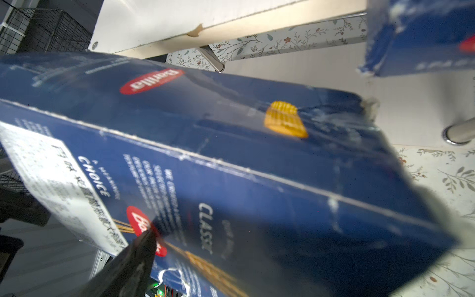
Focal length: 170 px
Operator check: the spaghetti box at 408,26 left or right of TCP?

right

